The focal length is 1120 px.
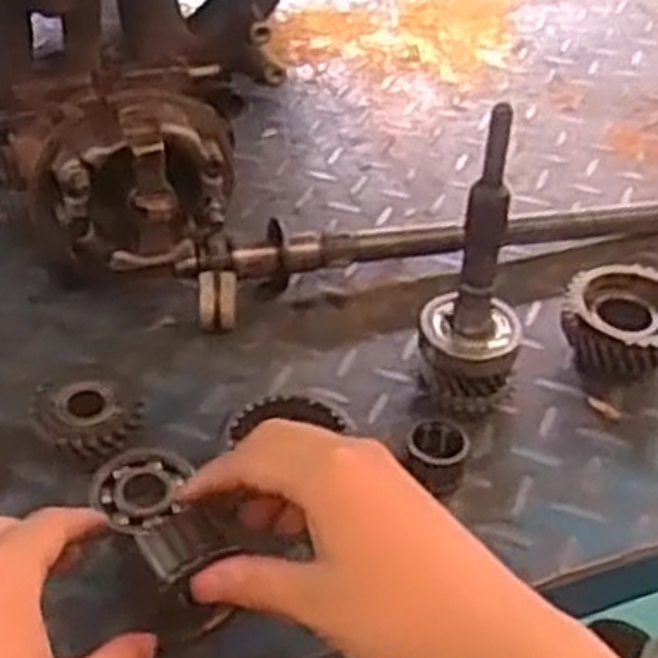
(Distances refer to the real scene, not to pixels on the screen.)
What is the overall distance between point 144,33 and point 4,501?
303 millimetres

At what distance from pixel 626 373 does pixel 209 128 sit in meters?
0.26

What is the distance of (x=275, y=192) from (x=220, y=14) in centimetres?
12.7

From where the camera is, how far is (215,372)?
2.061 feet

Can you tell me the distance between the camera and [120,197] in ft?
1.96

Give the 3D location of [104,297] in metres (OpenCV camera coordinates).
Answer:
(-0.134, -0.018, 0.661)

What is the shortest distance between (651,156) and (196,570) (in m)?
0.49

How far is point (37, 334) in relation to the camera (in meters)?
0.64

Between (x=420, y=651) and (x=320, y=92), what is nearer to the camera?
(x=420, y=651)

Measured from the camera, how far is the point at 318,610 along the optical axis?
43.1 centimetres

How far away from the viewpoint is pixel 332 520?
43.0 centimetres

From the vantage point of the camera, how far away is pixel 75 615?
49.9 centimetres

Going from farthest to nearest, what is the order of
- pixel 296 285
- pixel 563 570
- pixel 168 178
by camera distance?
pixel 296 285 → pixel 168 178 → pixel 563 570

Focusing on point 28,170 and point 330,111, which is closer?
point 28,170

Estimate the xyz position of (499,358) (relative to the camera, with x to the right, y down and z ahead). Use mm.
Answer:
(87, 14, 583)

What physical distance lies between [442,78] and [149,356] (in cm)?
37.4

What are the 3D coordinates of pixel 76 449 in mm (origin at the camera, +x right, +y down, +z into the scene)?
(-123, 59, 543)

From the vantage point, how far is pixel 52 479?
56.6cm

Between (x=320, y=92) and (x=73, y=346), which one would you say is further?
(x=320, y=92)

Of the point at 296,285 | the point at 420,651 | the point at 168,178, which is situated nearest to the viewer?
the point at 420,651

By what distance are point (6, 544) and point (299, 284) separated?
12.66 inches

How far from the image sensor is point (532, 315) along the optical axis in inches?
26.54

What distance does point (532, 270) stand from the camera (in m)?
0.72
